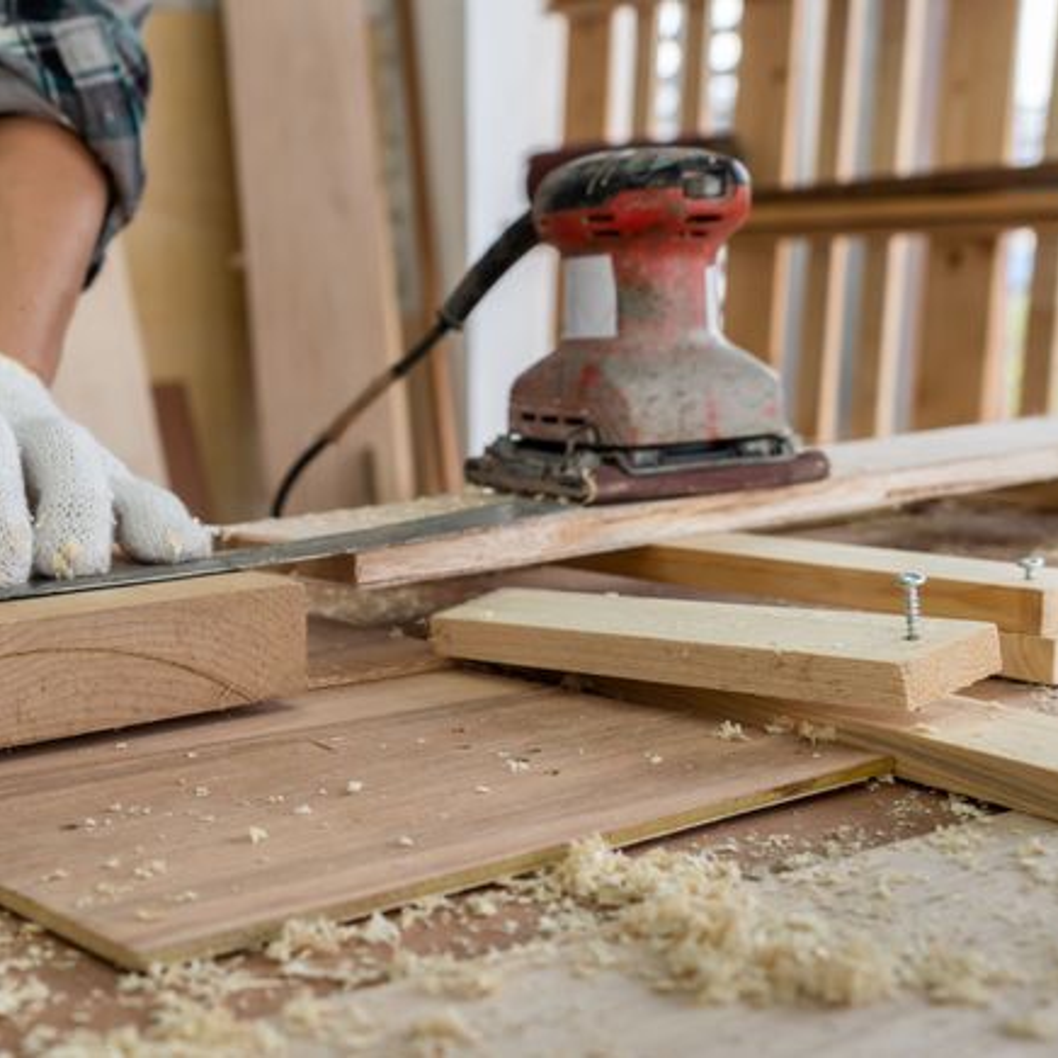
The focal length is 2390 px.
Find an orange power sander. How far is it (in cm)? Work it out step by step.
Position in the image: (622, 340)
Edge pixels: (598, 501), (656, 151)
Size in pixels = √((656 - 598)² + (501 - 151)²) = 355 px
Real size ≈ 14.1 cm
Distance = focal length × real size / size in pixels = 2390 × 14.1 / 355 = 94.9 cm
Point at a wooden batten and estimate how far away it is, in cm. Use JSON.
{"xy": [44, 661], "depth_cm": 74.5}
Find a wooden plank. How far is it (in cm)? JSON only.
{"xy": [251, 789], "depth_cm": 70.9}
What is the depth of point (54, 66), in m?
1.033
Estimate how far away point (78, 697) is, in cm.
75.3
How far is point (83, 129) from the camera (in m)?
1.040
